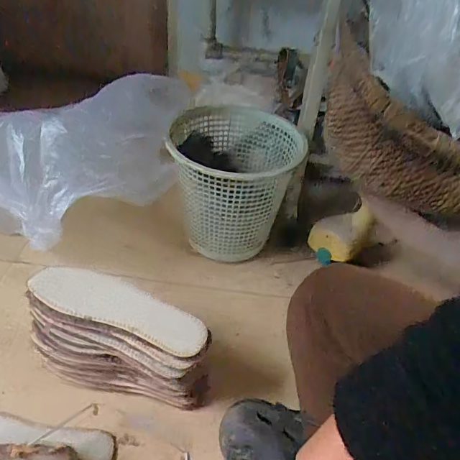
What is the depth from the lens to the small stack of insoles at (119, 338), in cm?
56.3
